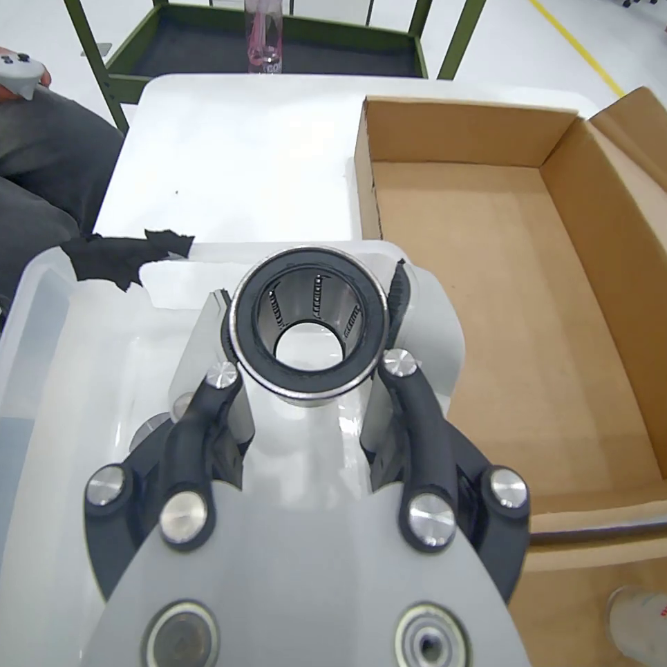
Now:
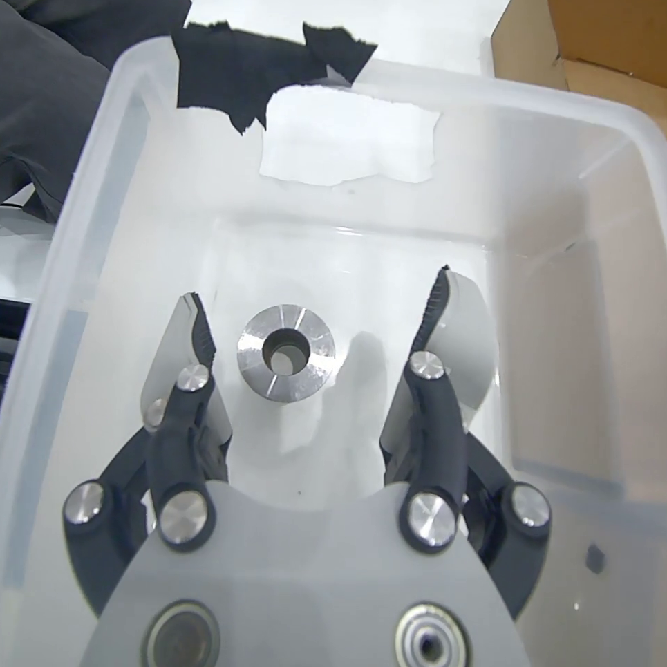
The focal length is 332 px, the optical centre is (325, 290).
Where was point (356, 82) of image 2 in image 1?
[190, 256]
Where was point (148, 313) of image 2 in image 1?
[76, 426]
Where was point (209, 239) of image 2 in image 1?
[127, 357]
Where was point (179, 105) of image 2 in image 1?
[78, 279]
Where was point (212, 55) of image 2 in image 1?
[89, 255]
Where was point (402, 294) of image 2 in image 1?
hidden
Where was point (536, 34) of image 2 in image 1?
[367, 164]
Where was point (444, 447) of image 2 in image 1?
on the gripper
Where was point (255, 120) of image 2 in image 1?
[132, 283]
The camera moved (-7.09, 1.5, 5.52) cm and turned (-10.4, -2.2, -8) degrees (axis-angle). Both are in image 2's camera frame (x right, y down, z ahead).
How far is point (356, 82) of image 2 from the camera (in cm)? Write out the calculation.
Match in image 1: (190, 256)
Lens distortion: small
With the camera's turn undone = (190, 256) rotated by (10.4, 2.2, 8) degrees = (210, 176)
Shift in x = 210 - 356 = -146 px
Pixels from centre = 210 - 325 = -115 px
Depth = (focal length × move right - pixels from centre × move ahead) / shift = (332 × (-7.09) - (-115) × 5.52) / (-146) = (-2353.88 - (-634.8)) / (-146) = -1719.08 / (-146) = 11.8 cm
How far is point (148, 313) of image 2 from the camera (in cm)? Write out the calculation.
Match in image 1: (76, 426)
Lens distortion: too large to triangulate
Estimated depth ≈ 17.5 cm
